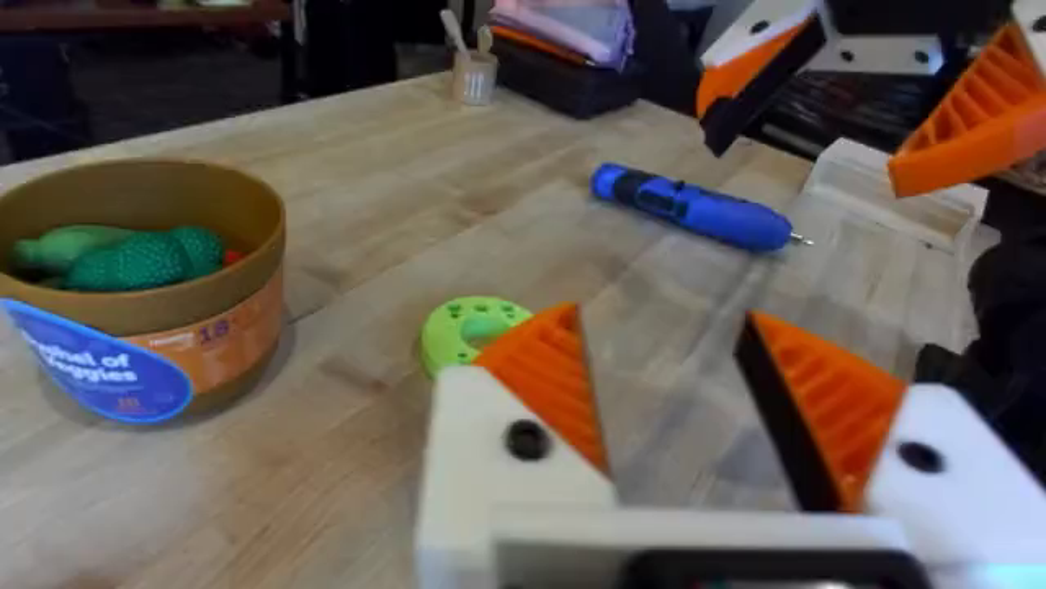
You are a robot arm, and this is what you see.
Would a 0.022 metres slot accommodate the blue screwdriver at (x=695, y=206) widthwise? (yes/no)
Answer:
No.
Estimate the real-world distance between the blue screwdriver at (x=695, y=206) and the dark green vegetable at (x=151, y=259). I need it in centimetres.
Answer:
~48.5 centimetres
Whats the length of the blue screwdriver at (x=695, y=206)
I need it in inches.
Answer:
Looks like 8.4 inches.
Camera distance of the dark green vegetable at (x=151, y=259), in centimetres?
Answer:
Its depth is about 28.4 centimetres.
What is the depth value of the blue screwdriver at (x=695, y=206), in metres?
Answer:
The camera is 0.606 metres from the blue screwdriver at (x=695, y=206).
